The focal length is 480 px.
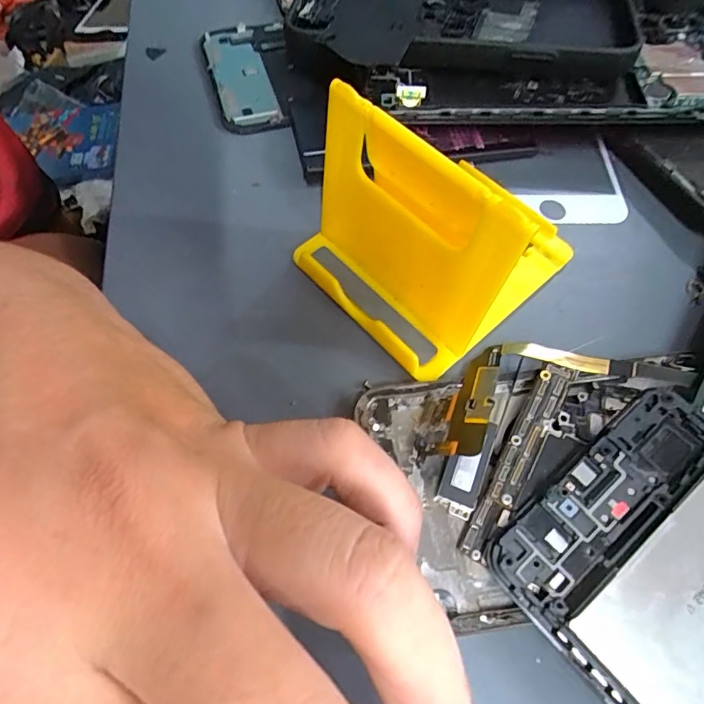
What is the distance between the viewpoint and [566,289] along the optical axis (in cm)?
17.6

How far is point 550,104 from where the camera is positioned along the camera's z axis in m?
0.191

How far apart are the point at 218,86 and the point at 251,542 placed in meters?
0.205

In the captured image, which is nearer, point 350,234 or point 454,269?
point 454,269

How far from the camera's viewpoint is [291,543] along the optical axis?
86mm

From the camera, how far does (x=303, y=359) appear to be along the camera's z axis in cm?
16.3

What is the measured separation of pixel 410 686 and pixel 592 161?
0.211 meters

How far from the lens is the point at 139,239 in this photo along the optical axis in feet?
0.592

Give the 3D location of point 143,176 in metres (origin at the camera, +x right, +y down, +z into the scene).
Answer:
(-0.086, -0.073, 0.197)

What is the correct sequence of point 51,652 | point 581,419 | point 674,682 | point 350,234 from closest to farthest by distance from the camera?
point 51,652, point 674,682, point 581,419, point 350,234

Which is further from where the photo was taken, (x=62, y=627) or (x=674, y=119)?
(x=674, y=119)

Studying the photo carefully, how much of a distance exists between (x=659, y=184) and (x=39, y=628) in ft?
0.771

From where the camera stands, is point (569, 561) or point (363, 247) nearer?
point (569, 561)

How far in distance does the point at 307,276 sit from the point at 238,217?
0.039 meters

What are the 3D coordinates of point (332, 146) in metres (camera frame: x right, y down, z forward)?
(-0.006, -0.064, 0.148)

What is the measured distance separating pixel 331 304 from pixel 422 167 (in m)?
0.062

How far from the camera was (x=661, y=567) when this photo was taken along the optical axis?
0.394 ft

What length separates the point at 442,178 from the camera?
0.395 ft

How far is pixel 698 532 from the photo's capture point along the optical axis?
12.2 cm

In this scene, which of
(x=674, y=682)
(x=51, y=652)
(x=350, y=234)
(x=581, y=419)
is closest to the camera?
(x=51, y=652)

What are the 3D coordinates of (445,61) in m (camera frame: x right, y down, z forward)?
(0.039, -0.120, 0.197)

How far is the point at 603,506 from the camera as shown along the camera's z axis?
0.126 metres

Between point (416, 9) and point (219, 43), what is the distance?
0.096 m
